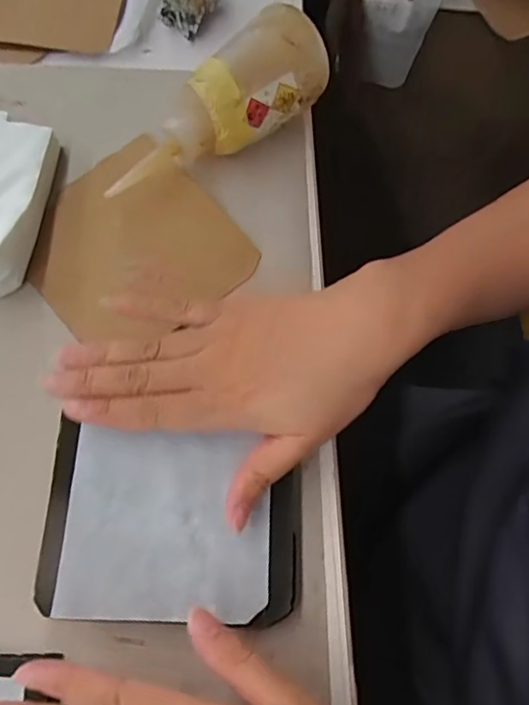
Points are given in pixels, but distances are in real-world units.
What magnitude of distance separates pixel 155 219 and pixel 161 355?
11.2 cm

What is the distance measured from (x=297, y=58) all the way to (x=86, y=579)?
337 millimetres

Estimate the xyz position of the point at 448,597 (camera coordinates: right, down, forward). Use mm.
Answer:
(130, 174, 409)

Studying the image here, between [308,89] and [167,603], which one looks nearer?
[167,603]

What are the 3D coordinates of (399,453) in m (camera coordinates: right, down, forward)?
(0.110, 0.083, 0.471)

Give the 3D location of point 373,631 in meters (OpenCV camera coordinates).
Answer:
(0.077, 0.200, 0.409)

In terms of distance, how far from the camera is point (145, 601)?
28.3cm

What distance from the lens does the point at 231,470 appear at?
0.308m

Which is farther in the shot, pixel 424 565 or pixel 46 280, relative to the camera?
pixel 424 565

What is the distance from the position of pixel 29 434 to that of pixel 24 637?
10.5cm

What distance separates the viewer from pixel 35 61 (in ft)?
1.377

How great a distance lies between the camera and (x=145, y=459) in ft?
1.010

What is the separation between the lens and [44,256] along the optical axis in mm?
364

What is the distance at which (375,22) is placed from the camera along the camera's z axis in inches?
20.30

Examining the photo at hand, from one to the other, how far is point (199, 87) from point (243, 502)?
0.257m

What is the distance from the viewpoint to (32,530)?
0.305 meters

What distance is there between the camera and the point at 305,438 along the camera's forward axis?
0.948 ft

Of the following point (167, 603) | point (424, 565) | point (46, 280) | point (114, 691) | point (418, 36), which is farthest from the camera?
point (418, 36)

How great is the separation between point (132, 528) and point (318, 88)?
12.21 inches

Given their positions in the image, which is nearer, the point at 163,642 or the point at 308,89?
the point at 163,642

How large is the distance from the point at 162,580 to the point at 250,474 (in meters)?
0.071

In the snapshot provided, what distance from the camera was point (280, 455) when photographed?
0.289 m

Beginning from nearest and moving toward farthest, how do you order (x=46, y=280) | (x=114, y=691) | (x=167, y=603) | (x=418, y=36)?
(x=114, y=691) < (x=167, y=603) < (x=46, y=280) < (x=418, y=36)
